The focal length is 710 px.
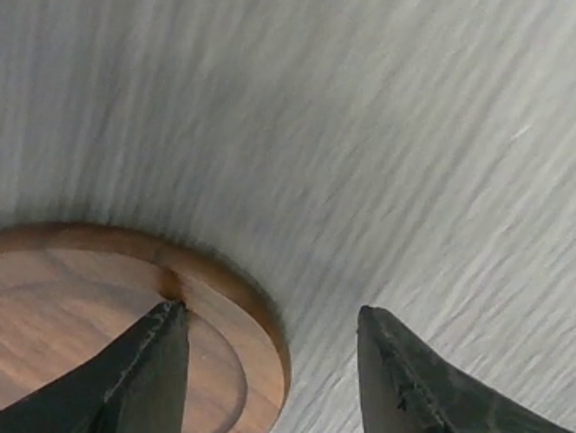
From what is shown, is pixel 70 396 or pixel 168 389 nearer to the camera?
pixel 70 396

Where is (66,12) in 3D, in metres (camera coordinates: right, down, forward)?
(-0.036, -0.033, 0.113)

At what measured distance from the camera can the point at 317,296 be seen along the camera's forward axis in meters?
0.156

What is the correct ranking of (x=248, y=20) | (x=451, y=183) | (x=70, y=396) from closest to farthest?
(x=70, y=396) < (x=248, y=20) < (x=451, y=183)

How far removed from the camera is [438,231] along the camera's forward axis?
0.145 meters

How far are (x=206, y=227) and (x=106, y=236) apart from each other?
20 mm

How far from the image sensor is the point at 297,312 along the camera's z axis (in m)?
0.160

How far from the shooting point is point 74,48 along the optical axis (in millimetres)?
117

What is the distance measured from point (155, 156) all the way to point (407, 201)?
1.95 inches

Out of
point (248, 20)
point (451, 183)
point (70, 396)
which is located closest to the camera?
point (70, 396)

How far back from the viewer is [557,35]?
119 mm

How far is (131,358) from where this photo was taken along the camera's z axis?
4.18 inches

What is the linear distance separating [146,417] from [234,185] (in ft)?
0.165

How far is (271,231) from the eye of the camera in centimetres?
14.4

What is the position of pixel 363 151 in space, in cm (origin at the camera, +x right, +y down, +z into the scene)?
(1.4, -1.2, 13.2)

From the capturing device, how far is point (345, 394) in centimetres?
17.9

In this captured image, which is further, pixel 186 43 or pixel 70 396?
pixel 186 43

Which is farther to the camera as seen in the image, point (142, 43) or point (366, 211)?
point (366, 211)

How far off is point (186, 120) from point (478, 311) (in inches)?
3.18

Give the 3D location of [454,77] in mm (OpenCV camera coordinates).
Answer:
(29, -24, 123)

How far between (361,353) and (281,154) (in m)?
0.042

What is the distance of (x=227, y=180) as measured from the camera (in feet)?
0.444

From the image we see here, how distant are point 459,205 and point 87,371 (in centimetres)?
7.9
